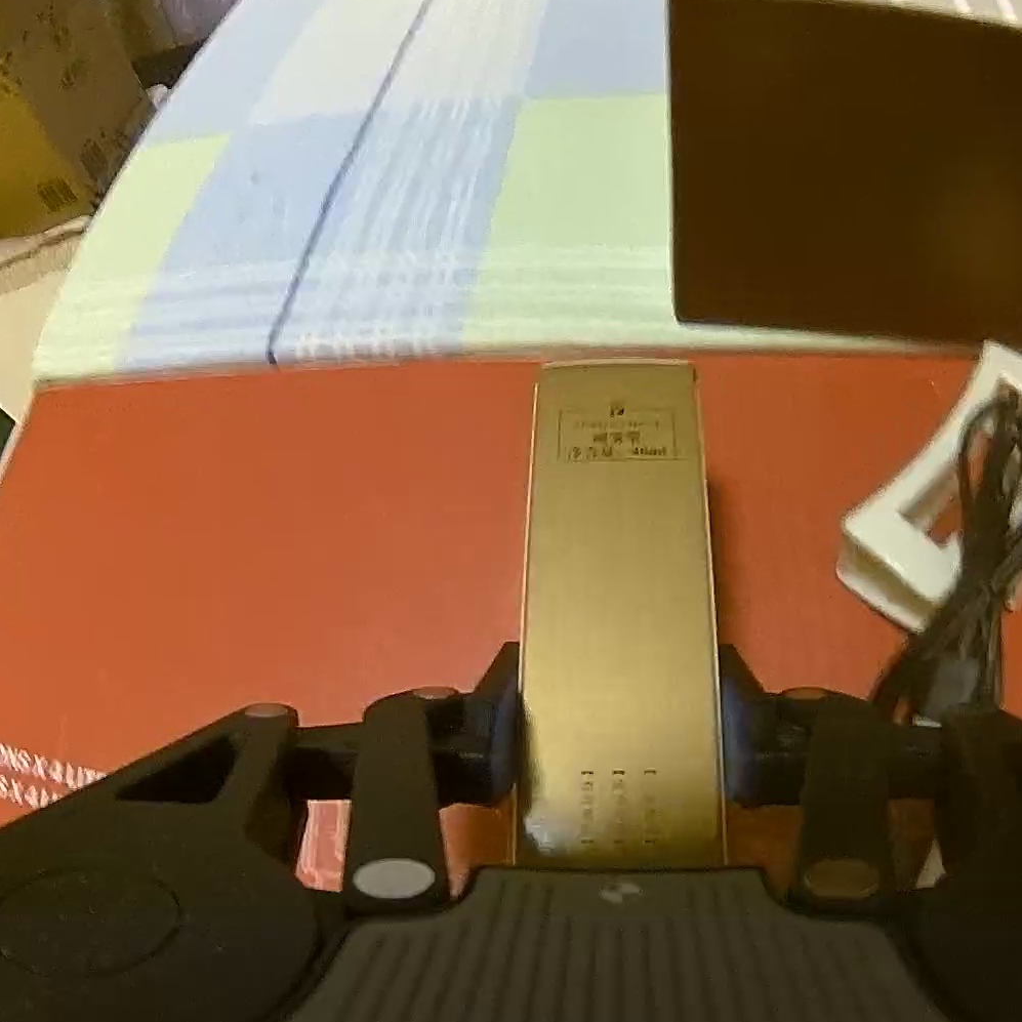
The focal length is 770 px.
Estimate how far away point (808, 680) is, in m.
0.191
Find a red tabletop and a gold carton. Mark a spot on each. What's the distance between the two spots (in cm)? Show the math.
Red tabletop: at (281, 542), depth ≈ 21.8 cm
Gold carton: at (619, 604), depth ≈ 12.6 cm
Offset in the image plane ≈ 10.4 cm
Depth offset = 21.8 - 12.6 = 9.2 cm
Straight-line distance = sqrt(offset in the image plane^2 + depth offset^2) = sqrt(10.4^2 + 9.2^2) = 13.9 cm
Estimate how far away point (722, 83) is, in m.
0.160
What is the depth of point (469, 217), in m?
0.276
